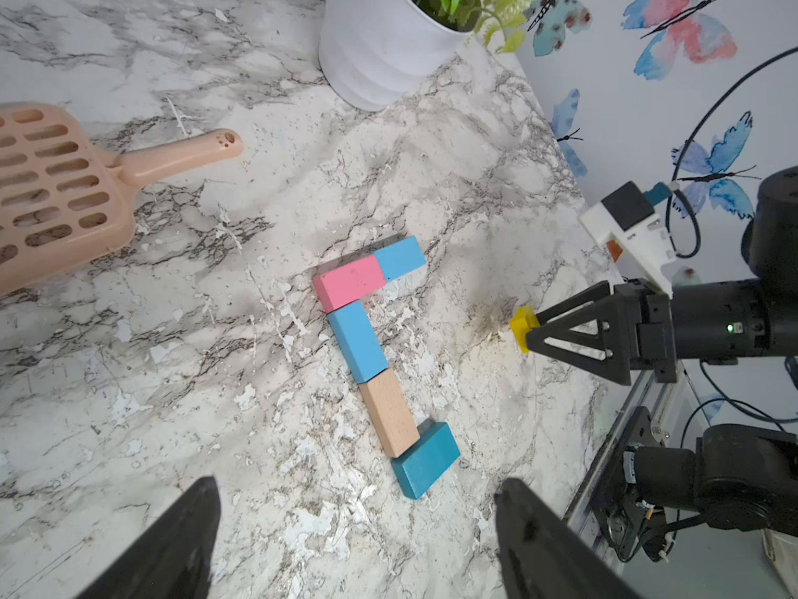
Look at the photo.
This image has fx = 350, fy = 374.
<question>Looking at the image, is the tan scoop at (2, 202) situated on the gripper's left or right?</question>
<answer>left</answer>
<question>Tell me the along-axis distance from the gripper's tips to the white plant pot at (370, 53). A rough figure will do.</question>
<answer>~298 mm</answer>
<question>Determine the vertical component, in the gripper camera image, of the tan scoop at (2, 202)'s offset from the gripper's pointing line. A rough figure will do.</question>
<answer>up 45 mm</answer>
<question>How much more forward travel do the fingers need to be level with the tan scoop at (2, 202)? A rough figure will do.</question>
<answer>~122 mm</answer>
